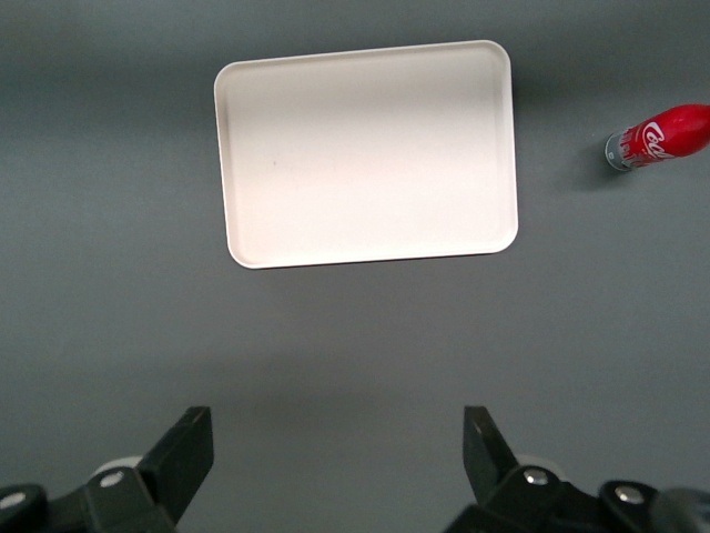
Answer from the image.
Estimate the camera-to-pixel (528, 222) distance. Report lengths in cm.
55.1

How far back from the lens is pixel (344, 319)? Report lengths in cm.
57.0

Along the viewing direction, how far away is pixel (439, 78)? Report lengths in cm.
54.2

